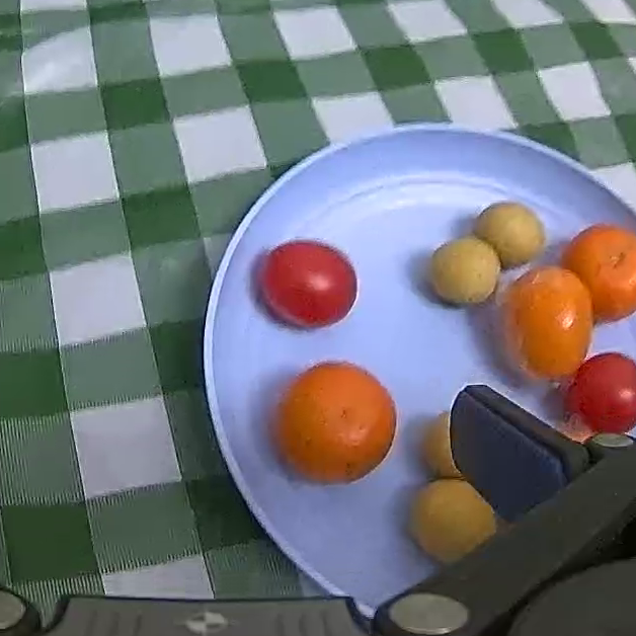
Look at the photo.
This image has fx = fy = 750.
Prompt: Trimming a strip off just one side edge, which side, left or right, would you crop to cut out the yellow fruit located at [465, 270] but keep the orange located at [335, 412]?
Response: Right.

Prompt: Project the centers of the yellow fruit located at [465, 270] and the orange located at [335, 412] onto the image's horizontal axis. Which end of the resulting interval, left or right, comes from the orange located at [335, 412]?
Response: Left.

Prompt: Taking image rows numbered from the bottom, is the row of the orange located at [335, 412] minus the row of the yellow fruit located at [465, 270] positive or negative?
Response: Negative.

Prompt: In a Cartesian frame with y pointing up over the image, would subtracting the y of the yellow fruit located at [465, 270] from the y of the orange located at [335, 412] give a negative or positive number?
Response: Negative.

